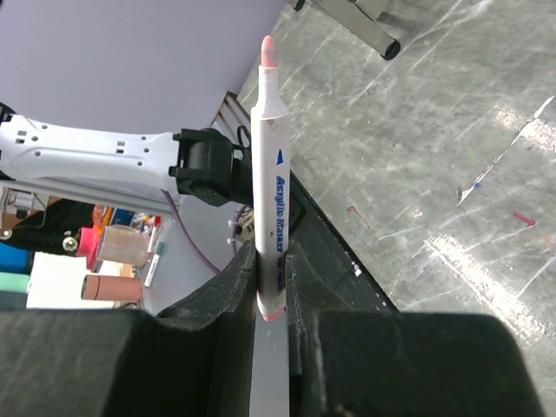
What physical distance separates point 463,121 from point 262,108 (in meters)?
0.270

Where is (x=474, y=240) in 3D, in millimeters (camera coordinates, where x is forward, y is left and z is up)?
(279, -156, -28)

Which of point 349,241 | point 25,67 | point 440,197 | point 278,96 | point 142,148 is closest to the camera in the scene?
point 278,96

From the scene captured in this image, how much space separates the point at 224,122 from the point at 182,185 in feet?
1.050

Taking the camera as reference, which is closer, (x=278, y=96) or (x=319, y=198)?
(x=278, y=96)

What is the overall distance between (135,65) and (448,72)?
1.769 ft

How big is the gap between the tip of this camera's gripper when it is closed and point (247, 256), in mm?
30

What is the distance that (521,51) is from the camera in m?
0.281

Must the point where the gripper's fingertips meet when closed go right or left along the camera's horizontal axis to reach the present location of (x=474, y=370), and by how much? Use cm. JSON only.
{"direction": "right", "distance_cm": 2.3}

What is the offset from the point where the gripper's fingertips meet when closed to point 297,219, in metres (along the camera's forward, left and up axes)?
(0.303, -0.022, 0.002)

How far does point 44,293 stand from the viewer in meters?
2.329

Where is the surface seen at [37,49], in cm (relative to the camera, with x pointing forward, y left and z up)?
(55.4, 40.6, 25.8)

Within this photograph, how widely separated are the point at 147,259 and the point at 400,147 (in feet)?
2.451

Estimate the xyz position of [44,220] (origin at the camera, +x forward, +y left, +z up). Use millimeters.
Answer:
(866, 615, -35)

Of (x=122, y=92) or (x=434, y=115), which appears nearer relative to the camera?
(x=434, y=115)

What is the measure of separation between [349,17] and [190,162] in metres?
0.239

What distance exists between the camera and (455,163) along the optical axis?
0.305 m

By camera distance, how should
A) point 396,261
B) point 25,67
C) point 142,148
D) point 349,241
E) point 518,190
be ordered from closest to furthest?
point 518,190
point 396,261
point 349,241
point 142,148
point 25,67

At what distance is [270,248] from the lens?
0.418 ft

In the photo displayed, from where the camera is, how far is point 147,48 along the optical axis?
0.611m

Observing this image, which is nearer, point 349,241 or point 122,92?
point 349,241

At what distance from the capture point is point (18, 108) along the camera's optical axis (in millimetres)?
595

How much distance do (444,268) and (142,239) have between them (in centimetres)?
79.5

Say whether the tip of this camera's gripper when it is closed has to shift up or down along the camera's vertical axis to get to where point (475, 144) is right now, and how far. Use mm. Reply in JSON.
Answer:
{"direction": "up", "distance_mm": 72}

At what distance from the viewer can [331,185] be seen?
0.424 m

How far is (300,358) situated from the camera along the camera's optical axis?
52mm

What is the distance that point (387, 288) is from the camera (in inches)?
13.07
